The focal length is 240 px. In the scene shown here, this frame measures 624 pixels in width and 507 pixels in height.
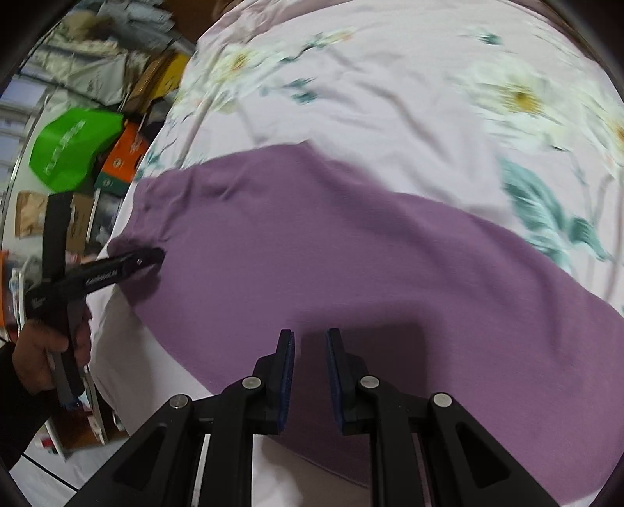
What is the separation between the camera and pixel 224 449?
4.6cm

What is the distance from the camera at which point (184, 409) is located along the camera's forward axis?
60 millimetres

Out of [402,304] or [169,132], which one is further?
[169,132]

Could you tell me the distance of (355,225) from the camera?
15.2 centimetres

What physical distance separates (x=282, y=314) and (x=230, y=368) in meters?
0.057

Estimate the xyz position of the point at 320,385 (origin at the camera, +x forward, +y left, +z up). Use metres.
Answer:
(0.134, -0.005, -0.068)

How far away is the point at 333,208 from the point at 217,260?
10.0 centimetres

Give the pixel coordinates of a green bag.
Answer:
[70, 148]

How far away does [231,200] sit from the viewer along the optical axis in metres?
0.195

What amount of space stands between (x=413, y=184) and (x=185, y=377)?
239 mm

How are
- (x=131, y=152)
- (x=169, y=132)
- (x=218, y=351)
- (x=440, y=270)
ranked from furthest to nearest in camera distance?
(x=131, y=152)
(x=169, y=132)
(x=218, y=351)
(x=440, y=270)

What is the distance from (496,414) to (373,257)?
0.131 meters

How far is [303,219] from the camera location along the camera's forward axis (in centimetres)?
16.6

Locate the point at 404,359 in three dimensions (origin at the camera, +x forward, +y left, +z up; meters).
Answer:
(0.124, -0.052, -0.049)

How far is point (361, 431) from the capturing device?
6.5 centimetres

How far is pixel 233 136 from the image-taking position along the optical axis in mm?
236

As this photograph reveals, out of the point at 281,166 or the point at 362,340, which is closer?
the point at 362,340

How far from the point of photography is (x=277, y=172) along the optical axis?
0.591 feet
